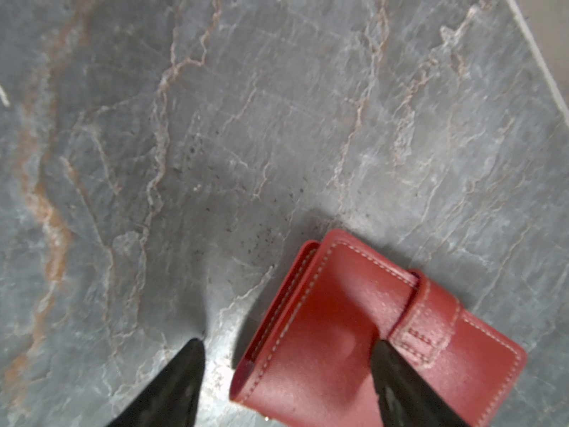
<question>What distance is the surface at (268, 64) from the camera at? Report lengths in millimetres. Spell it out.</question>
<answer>Eighty-six millimetres</answer>
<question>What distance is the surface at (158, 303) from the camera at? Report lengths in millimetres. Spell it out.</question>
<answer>Ninety-eight millimetres</answer>
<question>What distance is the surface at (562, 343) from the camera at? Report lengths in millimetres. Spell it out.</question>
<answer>One hundred forty millimetres</answer>
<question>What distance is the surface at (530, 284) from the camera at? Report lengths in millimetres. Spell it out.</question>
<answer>One hundred twenty-seven millimetres</answer>
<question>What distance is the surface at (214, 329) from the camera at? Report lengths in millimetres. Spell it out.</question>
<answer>One hundred four millimetres</answer>
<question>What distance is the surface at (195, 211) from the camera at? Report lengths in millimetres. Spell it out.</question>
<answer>Ninety-three millimetres</answer>
